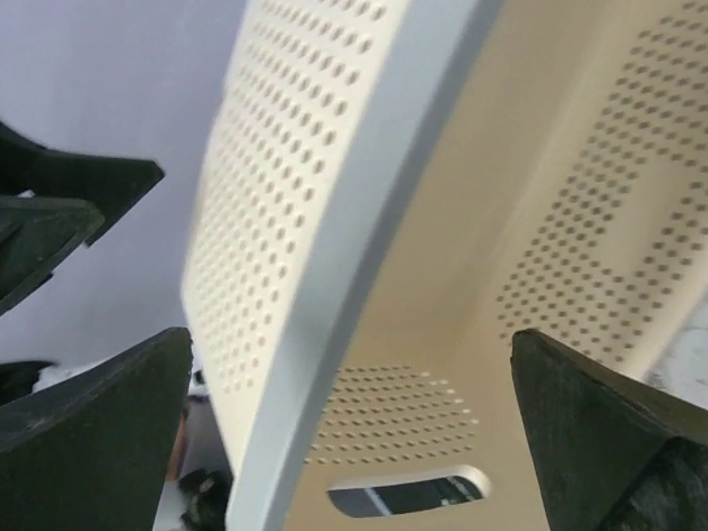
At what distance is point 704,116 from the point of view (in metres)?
0.34

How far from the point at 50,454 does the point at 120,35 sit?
68.4cm

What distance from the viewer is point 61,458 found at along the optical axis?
0.08 meters

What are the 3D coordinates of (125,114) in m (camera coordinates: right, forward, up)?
(-0.281, 0.694, 0.186)

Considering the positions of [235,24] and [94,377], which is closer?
[94,377]

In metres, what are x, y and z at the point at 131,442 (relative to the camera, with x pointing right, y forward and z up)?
(-0.044, 0.110, -0.035)

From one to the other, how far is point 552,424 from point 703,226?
278 millimetres

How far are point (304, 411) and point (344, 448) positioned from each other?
0.17 meters

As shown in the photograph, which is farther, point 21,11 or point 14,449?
point 21,11

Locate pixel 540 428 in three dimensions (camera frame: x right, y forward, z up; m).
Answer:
(0.042, 0.127, -0.037)

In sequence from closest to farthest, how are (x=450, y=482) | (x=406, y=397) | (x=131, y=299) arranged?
(x=450, y=482) → (x=406, y=397) → (x=131, y=299)

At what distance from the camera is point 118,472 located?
0.10m

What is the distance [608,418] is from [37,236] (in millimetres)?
255

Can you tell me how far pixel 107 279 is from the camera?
30.17 inches

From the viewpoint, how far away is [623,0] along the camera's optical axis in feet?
1.27

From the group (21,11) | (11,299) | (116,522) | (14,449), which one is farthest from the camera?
(21,11)

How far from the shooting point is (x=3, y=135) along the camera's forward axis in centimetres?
34.3

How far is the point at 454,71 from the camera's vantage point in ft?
0.45

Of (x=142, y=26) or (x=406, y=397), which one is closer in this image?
(x=406, y=397)

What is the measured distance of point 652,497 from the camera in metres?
0.08

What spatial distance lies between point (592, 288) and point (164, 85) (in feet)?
1.85

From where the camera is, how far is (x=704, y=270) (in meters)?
0.33

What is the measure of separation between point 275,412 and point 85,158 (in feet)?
0.78
